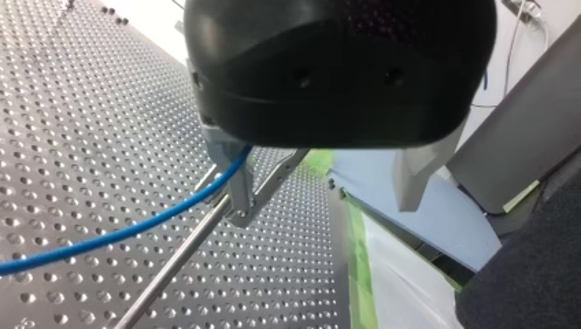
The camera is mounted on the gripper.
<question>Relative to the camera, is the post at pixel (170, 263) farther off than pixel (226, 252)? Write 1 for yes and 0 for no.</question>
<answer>0</answer>
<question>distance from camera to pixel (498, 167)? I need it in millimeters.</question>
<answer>1342 millimeters</answer>
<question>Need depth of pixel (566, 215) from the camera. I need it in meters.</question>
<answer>0.743 meters</answer>
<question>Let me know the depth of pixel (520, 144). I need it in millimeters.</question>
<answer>1309 millimeters</answer>
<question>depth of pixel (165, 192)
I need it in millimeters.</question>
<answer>395 millimeters</answer>
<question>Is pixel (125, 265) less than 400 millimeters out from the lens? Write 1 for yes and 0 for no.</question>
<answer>1</answer>
